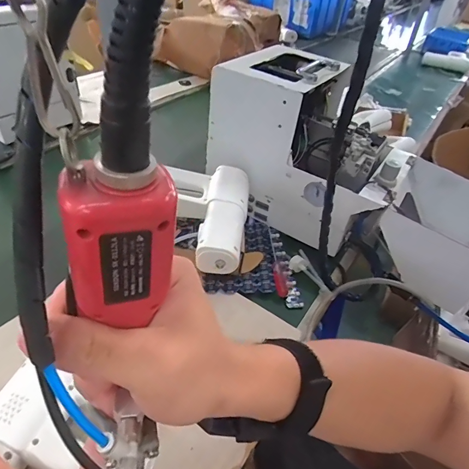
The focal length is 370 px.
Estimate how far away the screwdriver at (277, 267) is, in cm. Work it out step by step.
Edge pixels: (270, 228), (284, 298)
Real size across the view ~ 12.4 cm
Size in the image = sqrt((284 - 270)**2 + (298 - 228)**2) = 71 px
Depth = focal length * real size / size in the image = 370 * 12.4 / 71 = 64.6 cm
